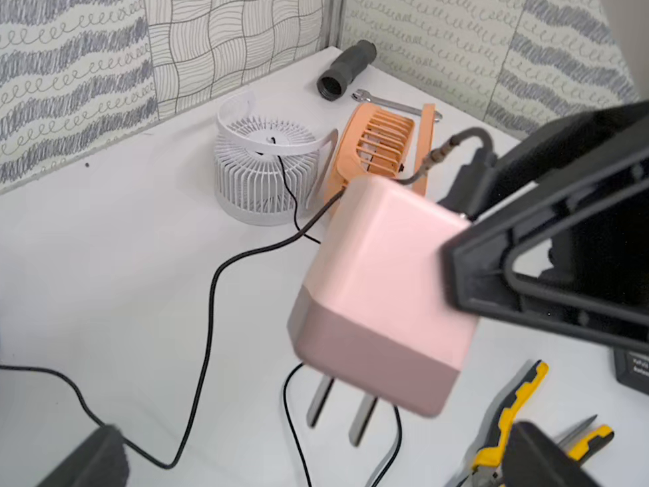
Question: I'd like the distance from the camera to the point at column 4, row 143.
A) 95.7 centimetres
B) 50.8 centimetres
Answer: B)

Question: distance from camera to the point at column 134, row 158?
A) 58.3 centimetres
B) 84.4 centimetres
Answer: A)

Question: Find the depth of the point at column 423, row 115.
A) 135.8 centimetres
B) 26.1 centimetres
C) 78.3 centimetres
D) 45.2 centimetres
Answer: D)

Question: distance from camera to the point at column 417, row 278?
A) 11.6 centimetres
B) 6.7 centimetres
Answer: A)

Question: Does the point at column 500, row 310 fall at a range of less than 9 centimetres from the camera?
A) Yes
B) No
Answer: B)

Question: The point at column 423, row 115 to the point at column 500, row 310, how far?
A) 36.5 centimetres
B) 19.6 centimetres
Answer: A)

